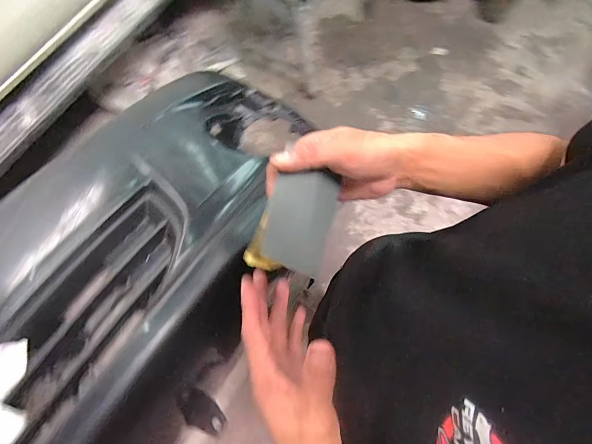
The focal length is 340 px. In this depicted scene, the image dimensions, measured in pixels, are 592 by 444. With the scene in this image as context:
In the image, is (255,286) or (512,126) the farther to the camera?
(512,126)

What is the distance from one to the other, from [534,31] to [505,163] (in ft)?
4.987

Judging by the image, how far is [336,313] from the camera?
475 millimetres

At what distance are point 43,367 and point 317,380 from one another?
353 millimetres

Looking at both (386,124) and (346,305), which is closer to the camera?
(346,305)

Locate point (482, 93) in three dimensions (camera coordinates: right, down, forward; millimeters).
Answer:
(848, -584, 1533)

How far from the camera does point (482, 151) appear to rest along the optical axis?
1.167 feet

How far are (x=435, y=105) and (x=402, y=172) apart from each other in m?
1.451

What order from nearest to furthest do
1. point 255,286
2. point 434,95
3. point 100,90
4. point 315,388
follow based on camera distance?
point 315,388, point 255,286, point 100,90, point 434,95

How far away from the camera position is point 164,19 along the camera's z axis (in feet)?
5.092

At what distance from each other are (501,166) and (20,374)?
0.579 meters

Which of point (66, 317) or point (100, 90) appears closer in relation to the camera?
point (66, 317)

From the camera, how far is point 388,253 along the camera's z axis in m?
0.467

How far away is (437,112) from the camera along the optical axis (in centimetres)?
157.8

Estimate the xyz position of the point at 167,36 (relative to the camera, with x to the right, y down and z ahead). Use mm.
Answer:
(-613, -887, 1615)

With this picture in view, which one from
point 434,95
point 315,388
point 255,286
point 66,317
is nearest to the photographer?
point 315,388

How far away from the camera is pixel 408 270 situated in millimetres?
453

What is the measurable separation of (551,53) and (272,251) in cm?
174.8

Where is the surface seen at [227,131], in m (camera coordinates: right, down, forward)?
(-0.144, -0.189, 0.706)

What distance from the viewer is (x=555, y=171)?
352 mm

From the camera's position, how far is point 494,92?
59.50 inches

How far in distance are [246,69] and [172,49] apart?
39.1 cm

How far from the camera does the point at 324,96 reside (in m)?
1.660
